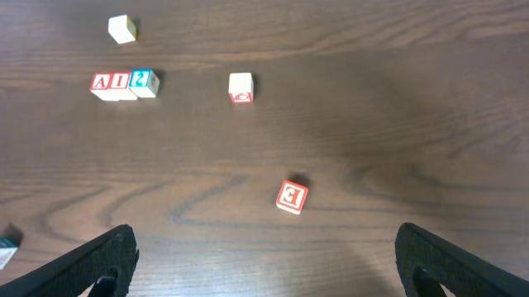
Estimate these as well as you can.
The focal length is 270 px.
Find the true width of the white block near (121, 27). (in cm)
4

